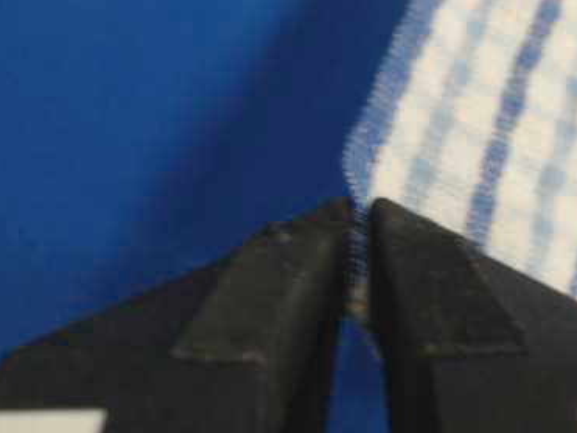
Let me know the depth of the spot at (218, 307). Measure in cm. 10.8 cm
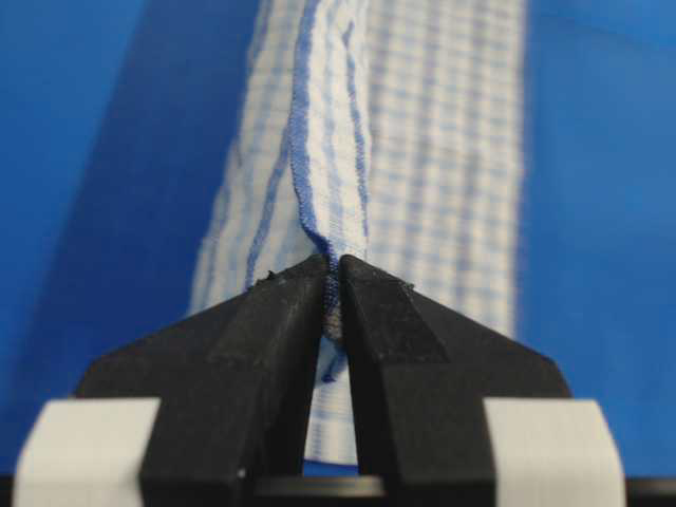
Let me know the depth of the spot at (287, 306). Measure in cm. 10.4 cm
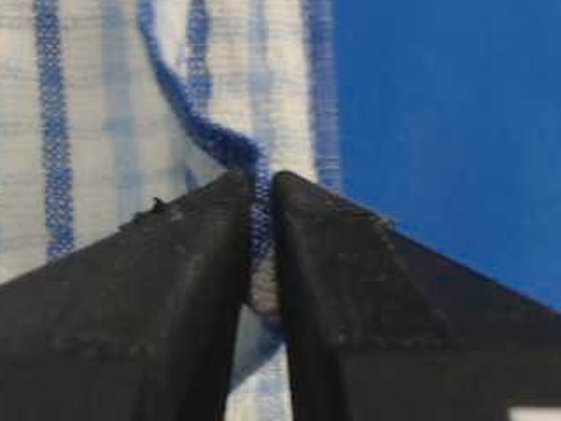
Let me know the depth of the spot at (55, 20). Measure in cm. 23.1 cm
